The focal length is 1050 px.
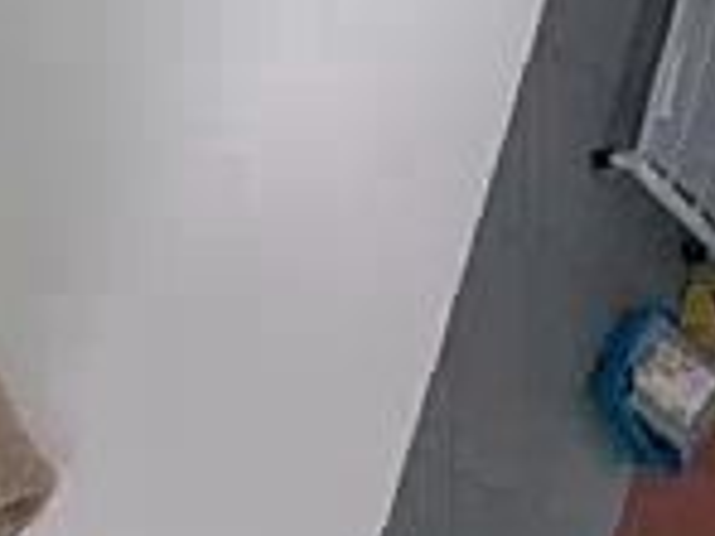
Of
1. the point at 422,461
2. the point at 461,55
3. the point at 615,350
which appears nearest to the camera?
the point at 461,55

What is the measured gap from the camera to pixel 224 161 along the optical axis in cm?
43.4

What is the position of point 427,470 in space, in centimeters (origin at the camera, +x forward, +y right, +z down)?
(172.2, 11.3, 33.6)

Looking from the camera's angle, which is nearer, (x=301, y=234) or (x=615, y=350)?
(x=301, y=234)

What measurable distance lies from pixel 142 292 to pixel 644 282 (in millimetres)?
1877

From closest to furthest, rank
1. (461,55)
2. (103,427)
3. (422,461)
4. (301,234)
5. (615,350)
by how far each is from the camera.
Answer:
(103,427) → (301,234) → (461,55) → (422,461) → (615,350)

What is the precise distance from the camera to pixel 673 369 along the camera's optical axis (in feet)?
6.64

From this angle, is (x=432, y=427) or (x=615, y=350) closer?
(x=432, y=427)

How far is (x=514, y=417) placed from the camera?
1876 millimetres

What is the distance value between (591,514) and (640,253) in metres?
0.53

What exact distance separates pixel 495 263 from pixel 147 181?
4.807 feet

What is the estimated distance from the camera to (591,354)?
204.2 centimetres

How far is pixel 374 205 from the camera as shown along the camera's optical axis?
493 mm

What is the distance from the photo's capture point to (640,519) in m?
2.17

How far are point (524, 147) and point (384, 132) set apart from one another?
143.5 cm

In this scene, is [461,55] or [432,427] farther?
[432,427]

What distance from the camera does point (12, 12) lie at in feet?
1.21

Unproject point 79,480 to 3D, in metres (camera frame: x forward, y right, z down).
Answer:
(0.390, -0.106, 0.081)

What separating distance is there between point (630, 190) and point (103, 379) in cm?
185.1

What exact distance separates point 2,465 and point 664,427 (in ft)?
6.00

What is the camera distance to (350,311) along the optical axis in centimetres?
48.2

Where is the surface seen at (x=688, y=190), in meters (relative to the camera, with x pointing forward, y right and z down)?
(2.103, 0.643, -0.148)

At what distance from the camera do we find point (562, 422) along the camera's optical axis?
6.488 ft
